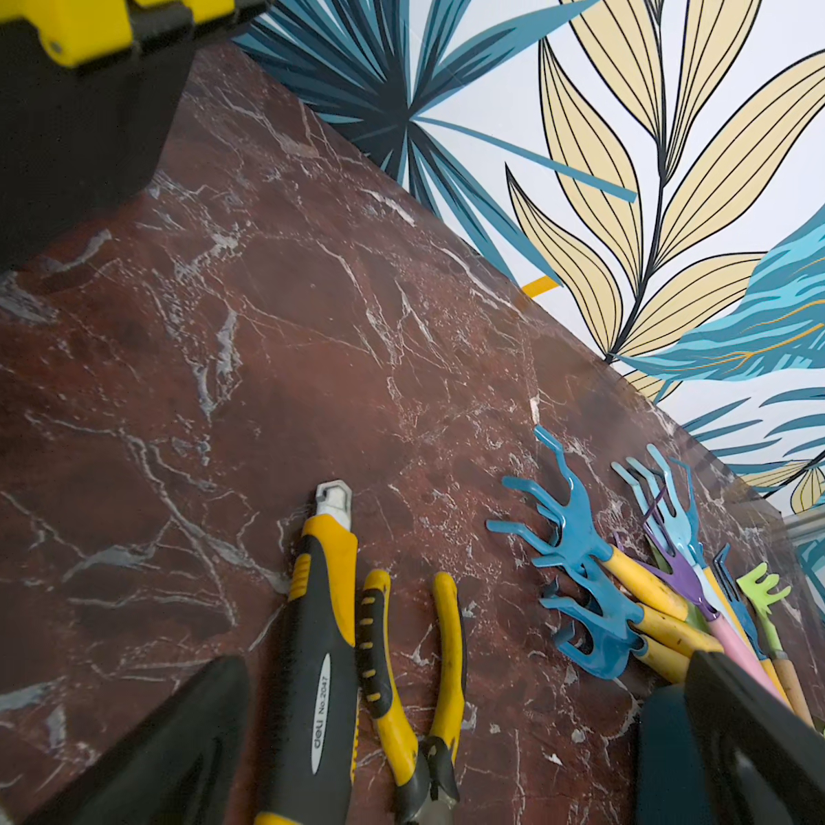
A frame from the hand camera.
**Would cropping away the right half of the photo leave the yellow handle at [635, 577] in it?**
no

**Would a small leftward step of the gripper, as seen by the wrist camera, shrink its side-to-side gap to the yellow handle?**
no

